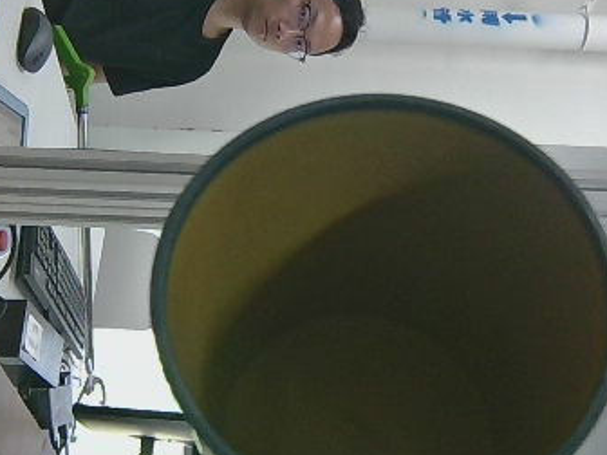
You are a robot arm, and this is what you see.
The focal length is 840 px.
[INFO] the surface at <31, 103> z-depth: 134.3 centimeters
[INFO] the surface at <418, 385> z-depth: 19.9 centimeters
[INFO] the surface at <28, 441> z-depth: 105.3 centimeters
[INFO] the surface at <11, 408> z-depth: 97.8 centimeters
[INFO] the surface at <517, 22> z-depth: 265.2 centimeters
[INFO] the surface at <18, 6> z-depth: 127.2 centimeters
[INFO] real distance the surface at <28, 441> to the surface at <18, 6>: 64.9 centimeters
[INFO] the surface at <526, 174> depth value: 14.9 centimeters
